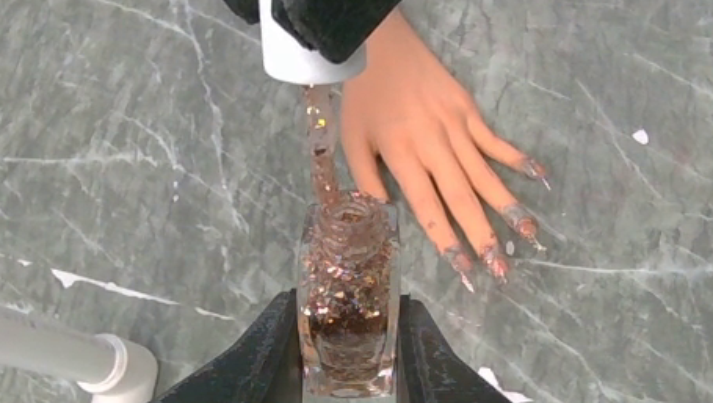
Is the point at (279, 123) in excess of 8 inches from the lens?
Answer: Yes
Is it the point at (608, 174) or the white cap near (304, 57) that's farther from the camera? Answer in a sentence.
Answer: The point at (608, 174), it's more distant.
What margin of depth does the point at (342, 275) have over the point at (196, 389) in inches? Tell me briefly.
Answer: Close to 1.6 inches.
